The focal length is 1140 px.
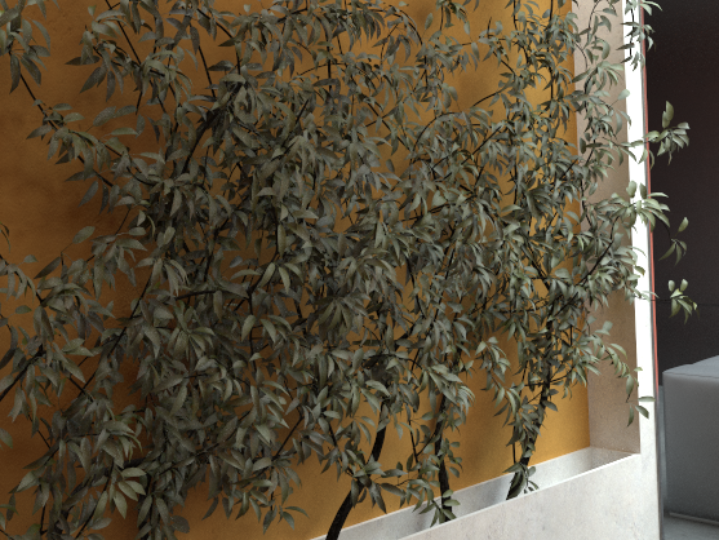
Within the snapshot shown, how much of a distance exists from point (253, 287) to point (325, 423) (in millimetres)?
512

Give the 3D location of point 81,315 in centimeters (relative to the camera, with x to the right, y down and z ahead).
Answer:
(-70, 11, 292)

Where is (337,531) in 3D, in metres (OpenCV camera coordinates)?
(-0.07, 0.83, 3.71)

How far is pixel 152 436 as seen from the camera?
3139 mm

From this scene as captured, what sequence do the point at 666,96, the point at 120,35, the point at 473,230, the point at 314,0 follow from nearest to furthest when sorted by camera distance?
the point at 120,35, the point at 314,0, the point at 473,230, the point at 666,96

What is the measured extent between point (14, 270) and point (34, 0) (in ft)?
2.74

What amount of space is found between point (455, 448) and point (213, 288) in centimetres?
146

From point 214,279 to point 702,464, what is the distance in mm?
2695

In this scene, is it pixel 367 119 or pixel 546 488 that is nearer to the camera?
pixel 367 119

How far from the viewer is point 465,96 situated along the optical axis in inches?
169

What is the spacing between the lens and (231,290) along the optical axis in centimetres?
293

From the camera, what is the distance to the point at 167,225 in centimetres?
313

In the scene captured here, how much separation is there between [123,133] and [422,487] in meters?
1.86

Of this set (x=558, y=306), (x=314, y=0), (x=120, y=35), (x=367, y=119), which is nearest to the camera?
(x=120, y=35)

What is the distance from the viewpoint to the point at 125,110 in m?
3.10

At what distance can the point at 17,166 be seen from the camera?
3062 millimetres

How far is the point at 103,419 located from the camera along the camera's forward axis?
9.09 feet

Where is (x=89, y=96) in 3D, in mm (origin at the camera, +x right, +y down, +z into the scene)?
(-755, -487, 3202)

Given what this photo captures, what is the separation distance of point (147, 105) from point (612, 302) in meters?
2.27

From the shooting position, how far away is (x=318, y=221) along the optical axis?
11.1ft

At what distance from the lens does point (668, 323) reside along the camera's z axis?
821 centimetres

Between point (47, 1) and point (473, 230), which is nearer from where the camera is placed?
point (47, 1)

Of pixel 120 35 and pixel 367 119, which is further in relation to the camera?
pixel 367 119
